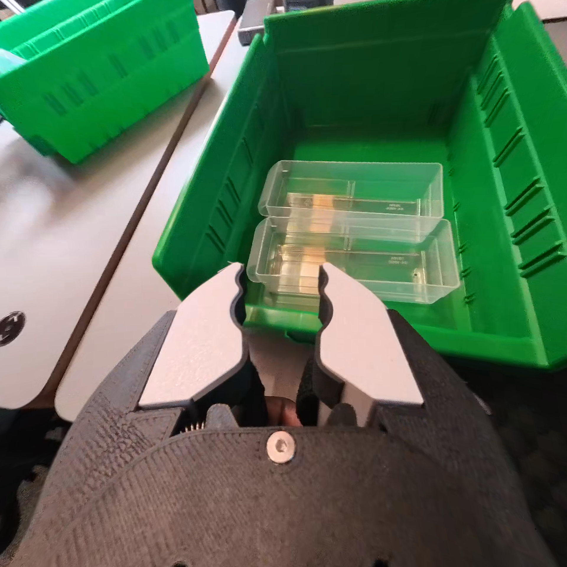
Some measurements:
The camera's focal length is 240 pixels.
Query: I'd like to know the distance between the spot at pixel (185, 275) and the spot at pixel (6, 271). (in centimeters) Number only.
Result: 28.5
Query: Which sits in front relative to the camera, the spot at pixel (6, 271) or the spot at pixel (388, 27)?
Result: spot at pixel (388, 27)
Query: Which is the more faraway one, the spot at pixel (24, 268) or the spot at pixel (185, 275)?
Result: spot at pixel (24, 268)
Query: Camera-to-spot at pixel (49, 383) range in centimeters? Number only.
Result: 20.6
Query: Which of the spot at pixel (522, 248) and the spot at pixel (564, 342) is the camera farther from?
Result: spot at pixel (522, 248)
